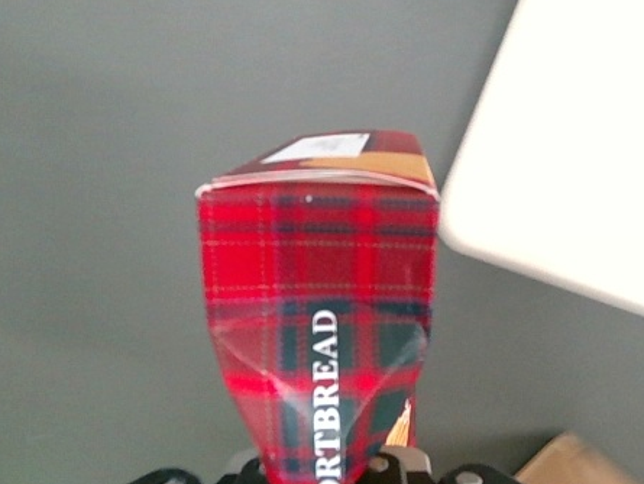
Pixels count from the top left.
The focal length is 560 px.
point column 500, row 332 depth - 48 centimeters
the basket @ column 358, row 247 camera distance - no basket in view
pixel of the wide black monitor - not in the image
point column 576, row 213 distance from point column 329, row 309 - 41 centimeters
